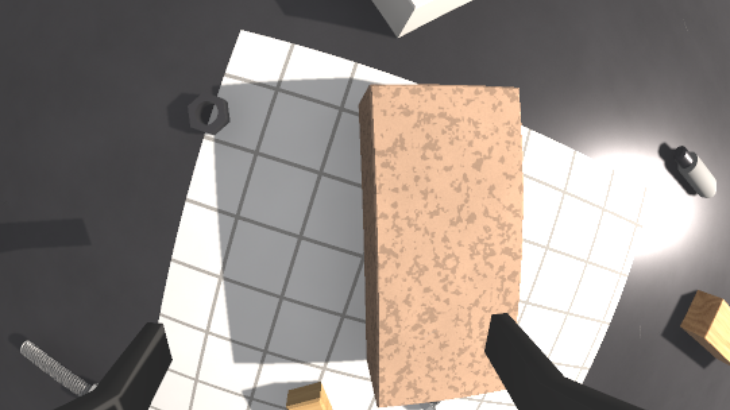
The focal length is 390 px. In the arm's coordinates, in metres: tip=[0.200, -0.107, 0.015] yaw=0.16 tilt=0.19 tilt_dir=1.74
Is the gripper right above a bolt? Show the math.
Bolt: at (55, 370)
Where the gripper would land: (325, 251)
Error right in the picture ~ -0.181 m
Error up in the picture ~ -0.080 m
Picture right, in the arm's axes = (cos(yaw), sin(yaw)) = (cos(0.16), sin(0.16)) = (0.987, 0.159)
Picture up, in the arm's axes = (-sin(yaw), cos(yaw)) = (-0.159, 0.987)
Move = error right * picture right + error up * picture up = -0.181 * (0.987, 0.159) + (-0.080) * (-0.159, 0.987) = (-0.166, -0.108) m
Goal = tip + move = (0.200, -0.107) + (-0.166, -0.108) = (0.034, -0.215) m
Length of the move = sqrt((-0.166)**2 + (-0.108)**2) = 0.198 m
Lined up (within 0.02 m)? 0.198 >= 0.02, so no
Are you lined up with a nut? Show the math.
Nut: at (199, 108)
Where the gripper would land: (325, 251)
Error right in the picture ~ -0.064 m
Error up in the picture ~ 0.077 m
Picture right, in the arm's axes = (cos(yaw), sin(yaw)) = (cos(0.16), sin(0.16)) = (0.987, 0.159)
Picture up, in the arm's axes = (-sin(yaw), cos(yaw)) = (-0.159, 0.987)
Move = error right * picture right + error up * picture up = -0.064 * (0.987, 0.159) + 0.077 * (-0.159, 0.987) = (-0.075, 0.066) m
Goal = tip + move = (0.200, -0.107) + (-0.075, 0.066) = (0.125, -0.041) m
Length of the move = sqrt((-0.075)**2 + 0.066**2) = 0.100 m
Lined up (within 0.02 m)? 0.100 >= 0.02, so no
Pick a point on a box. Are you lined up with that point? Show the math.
Box: at (439, 235)
Where the gripper would land: (325, 251)
Error right in the picture ~ 0.046 m
Error up in the picture ~ 0.016 m
Picture right, in the arm's axes = (cos(yaw), sin(yaw)) = (cos(0.16), sin(0.16)) = (0.987, 0.159)
Picture up, in the arm's axes = (-sin(yaw), cos(yaw)) = (-0.159, 0.987)
Move = error right * picture right + error up * picture up = 0.046 * (0.987, 0.159) + 0.016 * (-0.159, 0.987) = (0.043, 0.023) m
Goal = tip + move = (0.200, -0.107) + (0.043, 0.023) = (0.243, -0.084) m
Length of the move = sqrt(0.043**2 + 0.023**2) = 0.049 m
Lined up (within 0.02 m)? 0.049 >= 0.02, so no
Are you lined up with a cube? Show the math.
Cube: at (309, 407)
Where the gripper would land: (325, 251)
Error right in the picture ~ -0.011 m
Error up in the picture ~ -0.084 m
Picture right, in the arm's axes = (cos(yaw), sin(yaw)) = (cos(0.16), sin(0.16)) = (0.987, 0.159)
Picture up, in the arm's axes = (-sin(yaw), cos(yaw)) = (-0.159, 0.987)
Move = error right * picture right + error up * picture up = -0.011 * (0.987, 0.159) + (-0.084) * (-0.159, 0.987) = (0.002, -0.085) m
Goal = tip + move = (0.200, -0.107) + (0.002, -0.085) = (0.202, -0.192) m
Length of the move = sqrt(0.002**2 + (-0.085)**2) = 0.085 m
Lined up (within 0.02 m)? 0.085 >= 0.02, so no
